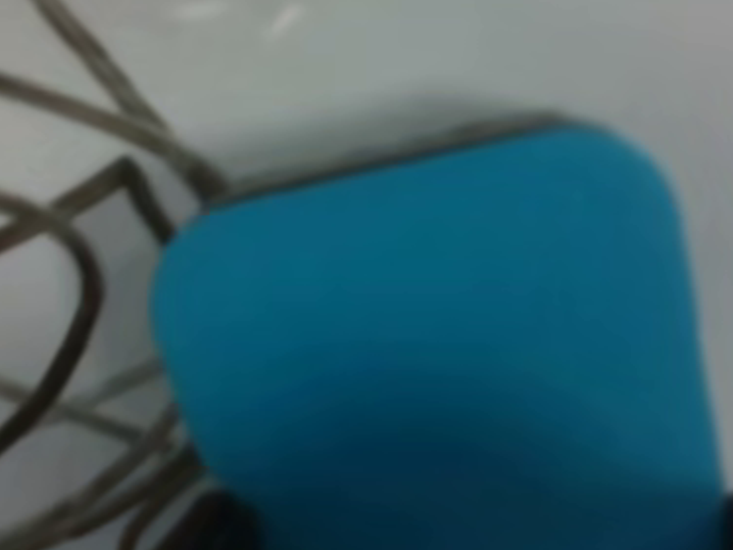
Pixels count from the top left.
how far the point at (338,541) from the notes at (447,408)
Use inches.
0.6 inches.
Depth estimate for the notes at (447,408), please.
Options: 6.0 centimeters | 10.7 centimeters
10.7 centimeters
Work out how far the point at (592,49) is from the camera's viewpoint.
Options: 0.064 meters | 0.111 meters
0.111 meters
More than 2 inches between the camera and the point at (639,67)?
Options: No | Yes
Yes
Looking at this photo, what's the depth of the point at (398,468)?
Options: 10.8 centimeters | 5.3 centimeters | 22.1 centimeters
10.8 centimeters
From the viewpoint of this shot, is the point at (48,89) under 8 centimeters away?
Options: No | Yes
No
